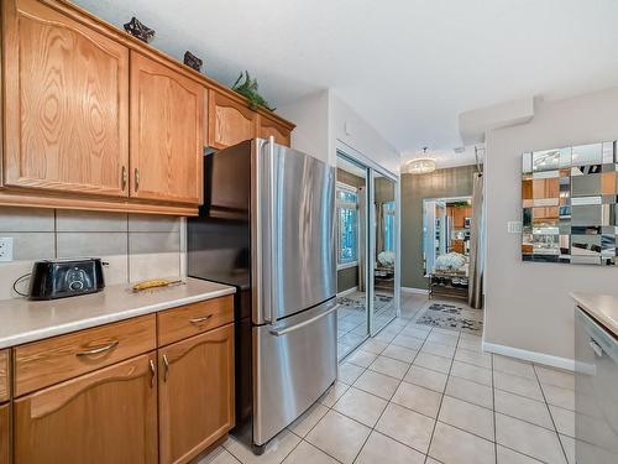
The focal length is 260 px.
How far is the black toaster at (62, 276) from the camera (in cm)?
131.4
